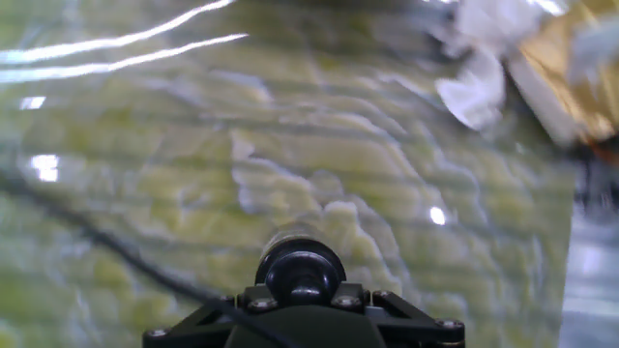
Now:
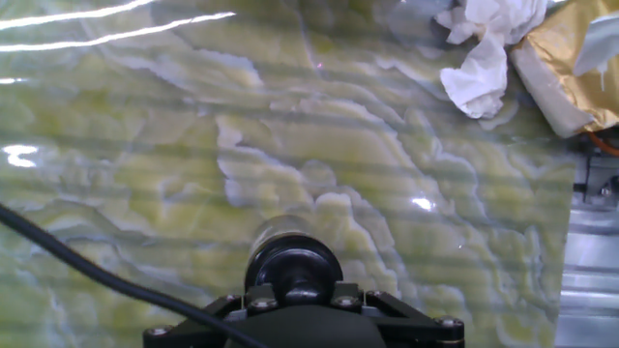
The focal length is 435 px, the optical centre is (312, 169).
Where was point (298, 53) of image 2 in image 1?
[304, 71]
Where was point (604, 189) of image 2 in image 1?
[604, 198]
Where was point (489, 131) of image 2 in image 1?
[489, 141]
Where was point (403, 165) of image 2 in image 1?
[407, 175]
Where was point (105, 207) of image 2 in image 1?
[129, 214]
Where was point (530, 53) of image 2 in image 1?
[525, 66]
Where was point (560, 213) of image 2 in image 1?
[561, 221]
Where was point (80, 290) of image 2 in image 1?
[105, 292]
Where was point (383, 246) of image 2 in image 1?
[388, 253]
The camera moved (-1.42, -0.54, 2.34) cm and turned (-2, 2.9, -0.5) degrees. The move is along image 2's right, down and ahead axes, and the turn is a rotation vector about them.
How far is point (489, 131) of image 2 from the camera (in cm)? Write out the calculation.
Same point in image 1: (489, 141)
Lens distortion: small
With the camera's turn undone = (489, 141) rotated by (2, -2.9, 0.5) degrees = (465, 128)
Shift in x = 465 - 489 = -24 px
Pixels from centre = 465 - 312 = 153 px
Depth = (focal length · move right - pixels from centre · move ahead) / shift = (435 · (-1.42) - 153 · 2.34) / (-24) = (-617.7 - 358.02) / (-24) = -975.72 / (-24) = 40.7 cm
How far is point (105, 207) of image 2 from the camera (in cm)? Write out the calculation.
Same point in image 1: (129, 214)
Lens distortion: small
With the camera's turn undone = (129, 214) rotated by (2, -2.9, 0.5) degrees = (103, 198)
Shift in y = 198 - 207 = -9 px, too small to triangulate
Depth ≈ 37.4 cm
